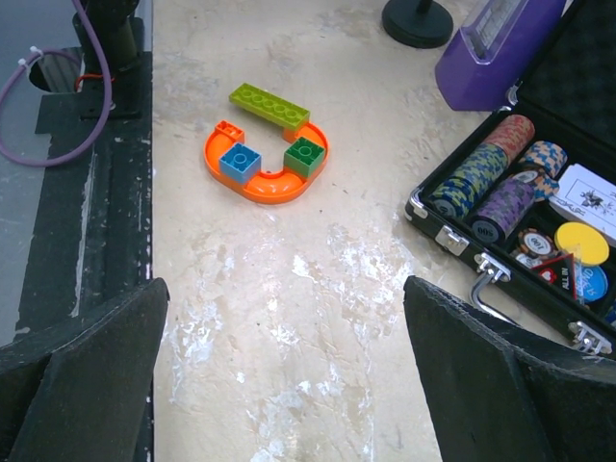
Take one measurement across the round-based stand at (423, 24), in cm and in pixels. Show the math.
Physical size ≈ 10.5 cm
Opposite edges: (383, 24), (452, 24)
Size in the image = 452 - 383 = 69 px
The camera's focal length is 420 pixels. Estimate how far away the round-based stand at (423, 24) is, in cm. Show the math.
Depth = focal length · physical size / size in the image = 420 · 10.5 / 69 = 63.9 cm
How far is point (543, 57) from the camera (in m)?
0.472
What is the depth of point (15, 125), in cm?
47.2
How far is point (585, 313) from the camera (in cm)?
35.5
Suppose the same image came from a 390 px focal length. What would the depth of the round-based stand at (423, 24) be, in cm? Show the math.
Depth = focal length · physical size / size in the image = 390 · 10.5 / 69 = 59.3 cm
